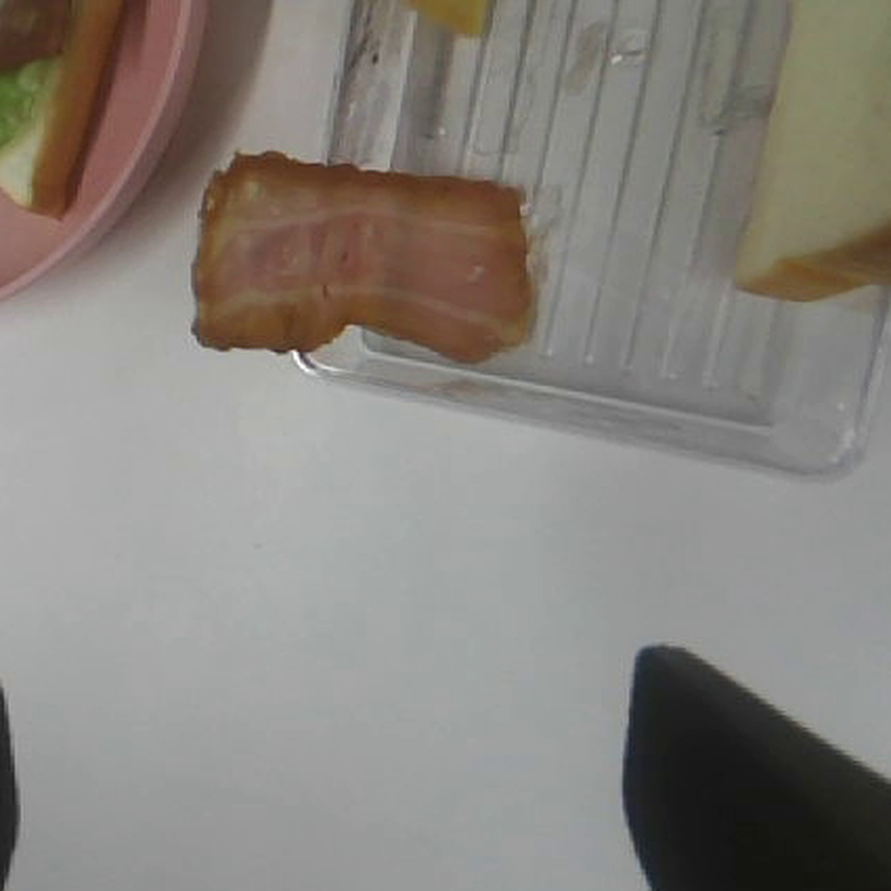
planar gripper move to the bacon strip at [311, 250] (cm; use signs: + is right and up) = (0.5, 3.3)
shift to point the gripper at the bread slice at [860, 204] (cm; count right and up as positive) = (10.5, 4.8)
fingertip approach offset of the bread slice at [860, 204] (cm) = 9.5
